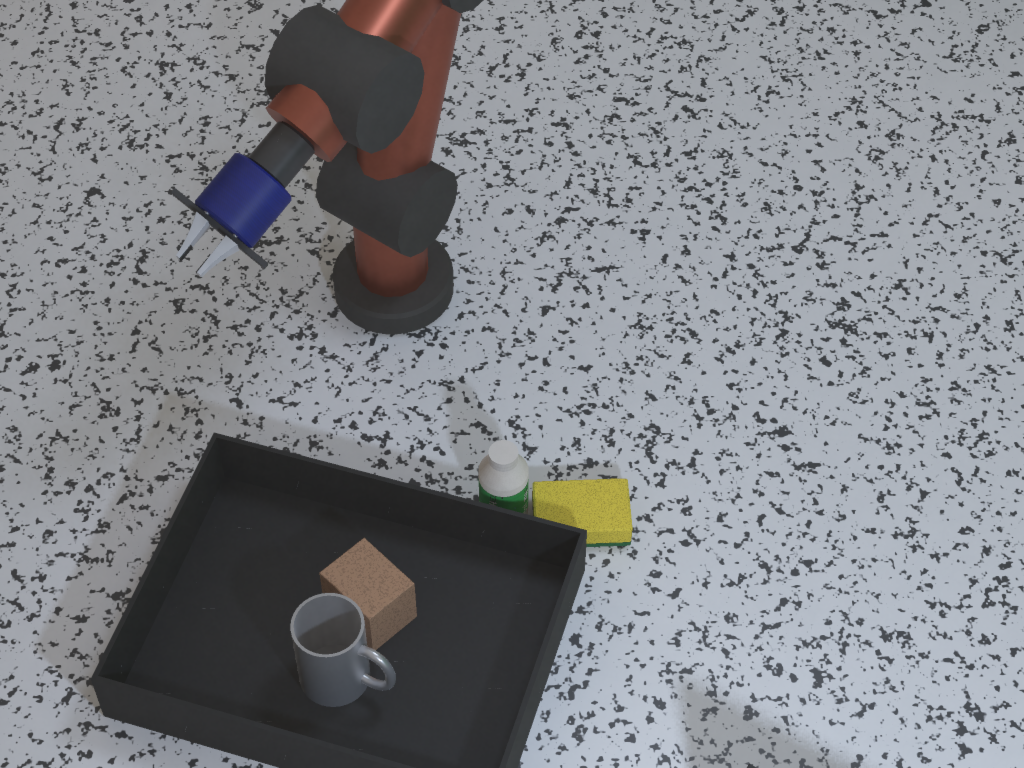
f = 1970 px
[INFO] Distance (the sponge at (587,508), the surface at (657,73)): 2.2 ft.
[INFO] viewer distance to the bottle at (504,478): 6.5 ft.
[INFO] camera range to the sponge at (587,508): 6.6 ft.
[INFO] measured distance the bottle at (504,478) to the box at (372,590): 0.6 ft.
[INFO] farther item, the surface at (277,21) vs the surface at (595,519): The surface at (277,21).
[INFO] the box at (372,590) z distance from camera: 6.3 ft.
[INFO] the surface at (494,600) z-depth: 6.5 ft.
